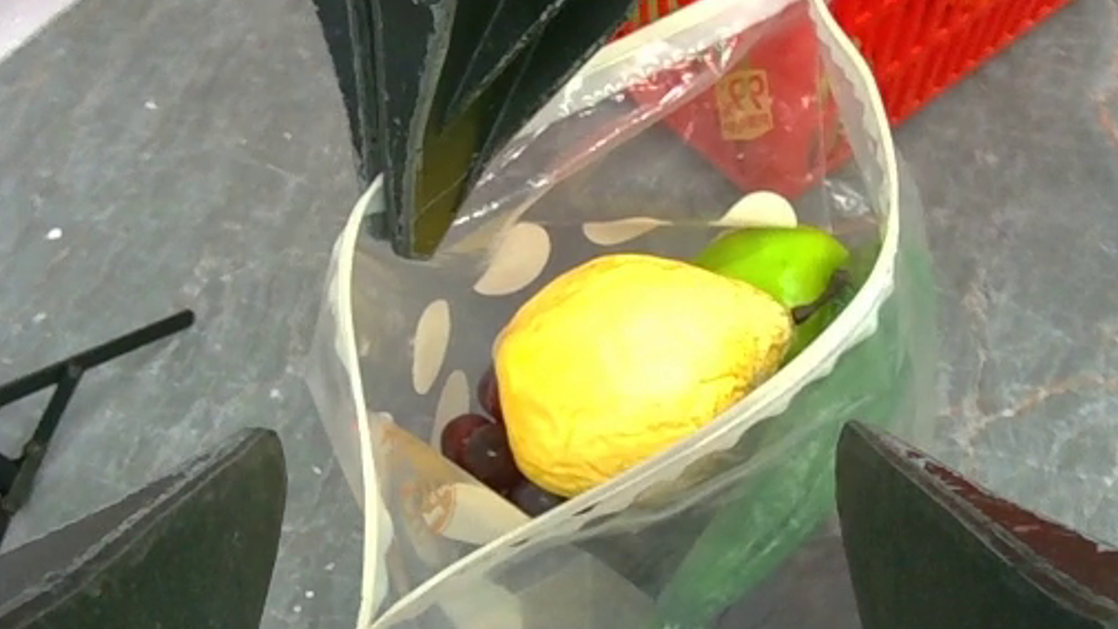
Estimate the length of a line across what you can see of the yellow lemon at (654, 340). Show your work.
True size ~ 8.2 cm
Opposite edges: (504, 421), (755, 286)
Apparent size = sqrt((755 - 504)**2 + (421 - 286)**2) = 285 px
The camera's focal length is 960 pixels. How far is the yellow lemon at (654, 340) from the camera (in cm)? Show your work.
Depth = focal length * true size / apparent size = 960 * 8.2 / 285 = 27.6 cm
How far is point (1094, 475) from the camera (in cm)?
38.4
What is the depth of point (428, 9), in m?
0.16
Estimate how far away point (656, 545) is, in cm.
20.7
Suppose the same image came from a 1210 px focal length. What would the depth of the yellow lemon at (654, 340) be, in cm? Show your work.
Depth = focal length * true size / apparent size = 1210 * 8.2 / 285 = 34.8 cm
